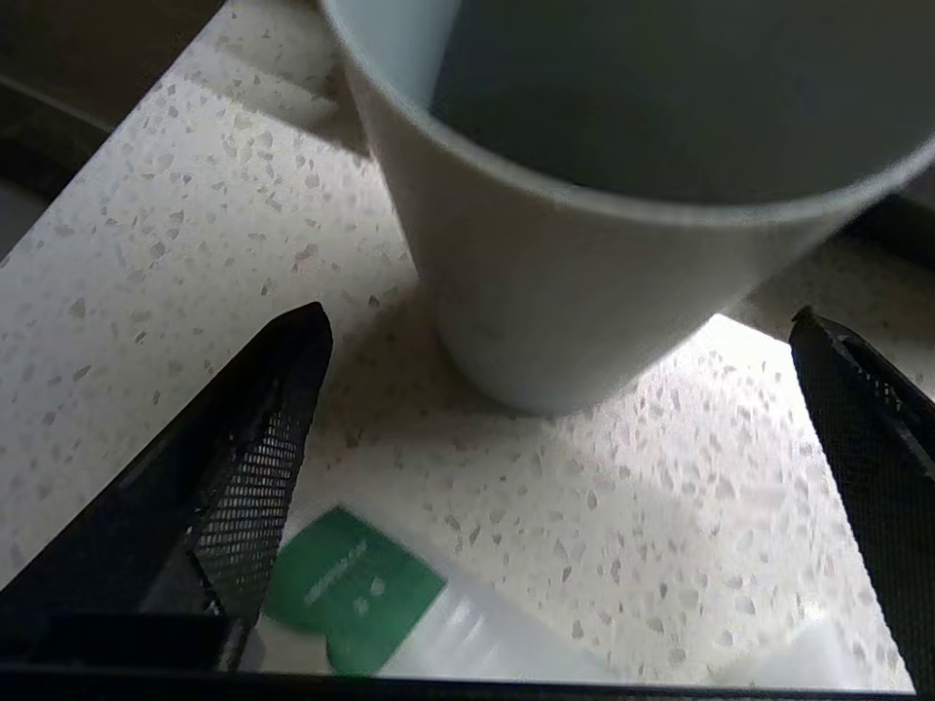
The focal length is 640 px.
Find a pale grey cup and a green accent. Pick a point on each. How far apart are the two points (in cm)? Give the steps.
Pale grey cup: at (577, 232), depth ≈ 6.1 cm
Green accent: at (352, 590), depth ≈ 11.4 cm
Difference across the image ≈ 6.4 cm
Depth difference = 11.4 - 6.1 = 5.3 cm
Straight-line distance = √(difference across the image² + depth difference²) = √(6.4² + 5.3²) = 8.3 cm
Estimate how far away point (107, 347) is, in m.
0.164
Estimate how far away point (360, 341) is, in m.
0.168
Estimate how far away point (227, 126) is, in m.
0.186
